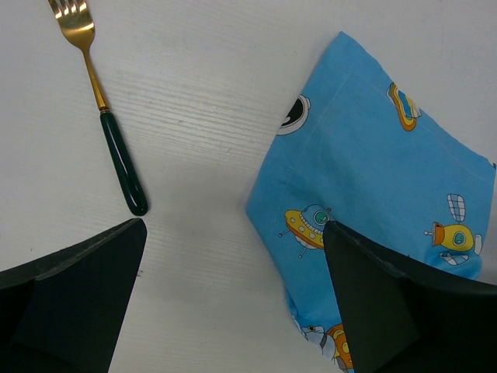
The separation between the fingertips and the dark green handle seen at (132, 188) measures 12.3 cm.
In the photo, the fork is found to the left of the gripper.
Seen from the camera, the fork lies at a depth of 22.4 cm.
